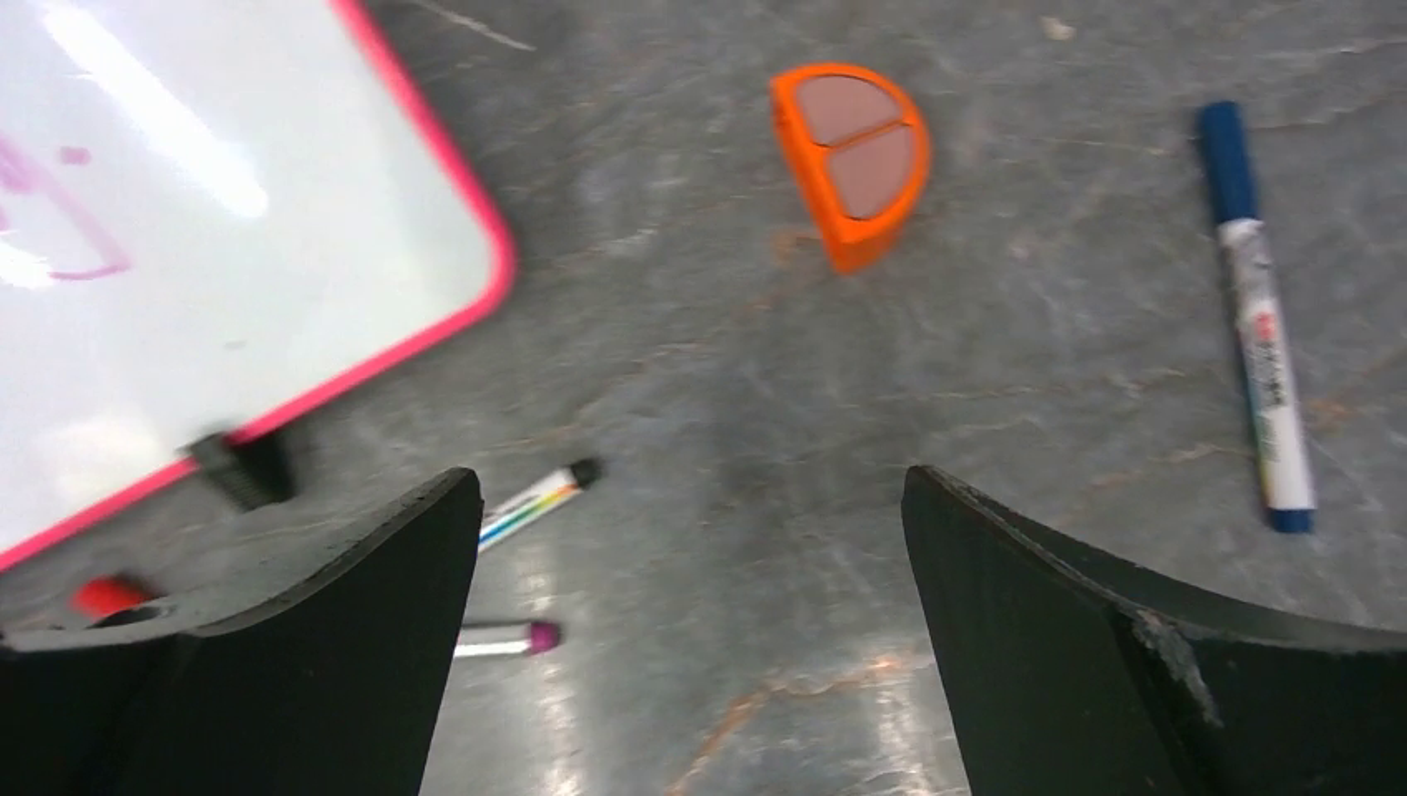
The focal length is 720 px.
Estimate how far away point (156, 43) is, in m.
0.19
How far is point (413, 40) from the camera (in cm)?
29.6
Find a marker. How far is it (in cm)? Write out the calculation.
Pixel: (1286, 488)
Endpoints: (1218, 104), (1295, 531)
Size in pixels = sqrt((1295 - 1218)**2 + (531 - 104)**2) = 434 px
Actual size ~ 14.1 cm
Depth = focal length * actual size / size in pixels = 720 * 14.1 / 434 = 23.4 cm
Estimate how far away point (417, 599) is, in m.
0.12
